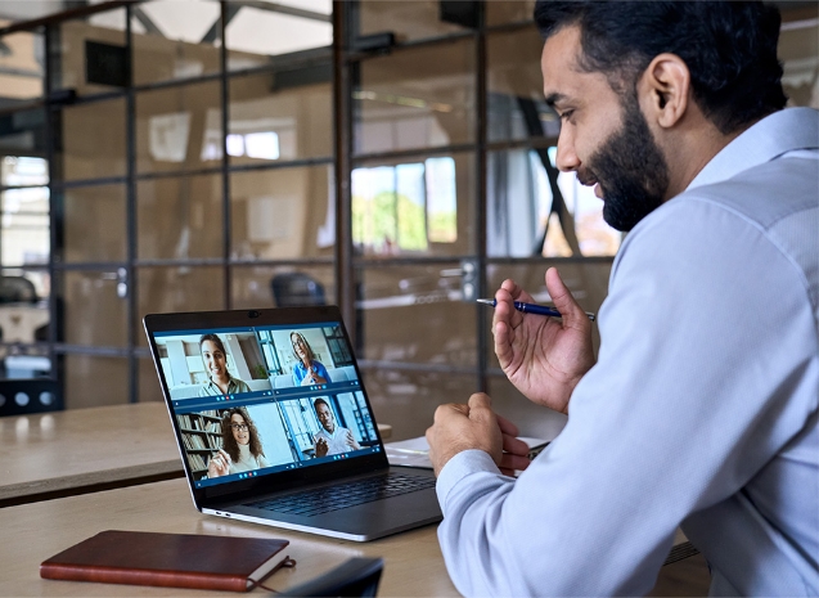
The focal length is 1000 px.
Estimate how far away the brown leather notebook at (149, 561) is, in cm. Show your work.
Endpoints: (56, 553), (280, 566)
Physical size ≈ 24.0 cm
Apparent size = √((280 − 56)² + (566 − 553)²) = 224 px
Distance = focal length × physical size ÷ apparent size = 1000 × 24.0 ÷ 224 = 107.1 cm
